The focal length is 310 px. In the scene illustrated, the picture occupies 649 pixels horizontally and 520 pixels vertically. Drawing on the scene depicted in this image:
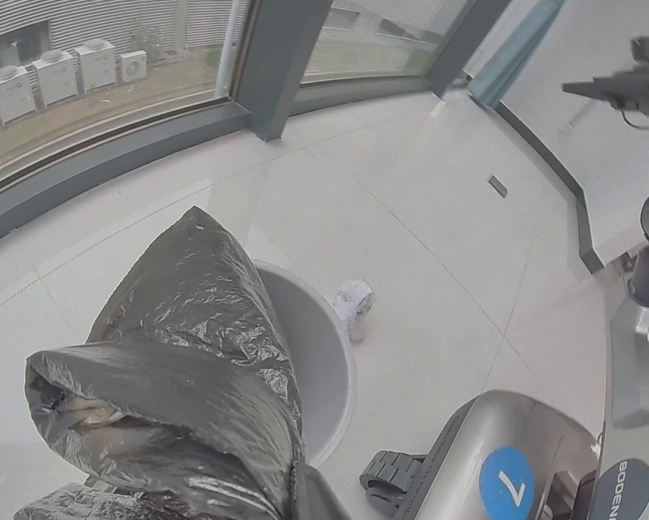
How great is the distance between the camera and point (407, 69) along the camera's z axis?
1533 millimetres

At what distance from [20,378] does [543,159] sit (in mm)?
3347

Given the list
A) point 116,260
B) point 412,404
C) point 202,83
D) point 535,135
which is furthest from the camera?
point 535,135

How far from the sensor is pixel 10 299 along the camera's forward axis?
34.9 centimetres

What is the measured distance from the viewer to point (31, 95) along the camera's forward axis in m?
0.359

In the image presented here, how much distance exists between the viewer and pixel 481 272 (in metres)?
0.914

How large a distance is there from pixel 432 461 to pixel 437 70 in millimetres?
2035

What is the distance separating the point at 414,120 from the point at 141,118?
114.9 centimetres

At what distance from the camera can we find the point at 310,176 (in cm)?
80.4

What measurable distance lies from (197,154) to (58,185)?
0.325 m

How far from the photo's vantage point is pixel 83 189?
0.513 meters

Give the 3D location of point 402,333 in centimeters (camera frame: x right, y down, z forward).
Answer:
(17.2, 15.4, 64.8)

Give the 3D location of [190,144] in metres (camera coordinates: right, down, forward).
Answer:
(-0.313, -0.290, 0.690)

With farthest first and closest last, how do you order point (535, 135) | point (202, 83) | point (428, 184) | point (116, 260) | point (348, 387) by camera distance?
point (535, 135)
point (428, 184)
point (202, 83)
point (116, 260)
point (348, 387)

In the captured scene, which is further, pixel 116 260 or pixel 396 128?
pixel 396 128

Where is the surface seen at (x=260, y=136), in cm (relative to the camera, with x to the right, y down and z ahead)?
(-16.4, -33.5, 80.0)

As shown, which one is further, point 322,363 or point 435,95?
point 435,95

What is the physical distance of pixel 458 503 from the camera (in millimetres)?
263

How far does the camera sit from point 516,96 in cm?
226.5

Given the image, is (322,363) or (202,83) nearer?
(322,363)

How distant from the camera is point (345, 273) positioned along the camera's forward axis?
670 mm

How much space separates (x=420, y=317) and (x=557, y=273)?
3.277 feet

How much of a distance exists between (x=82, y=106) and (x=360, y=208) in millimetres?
676
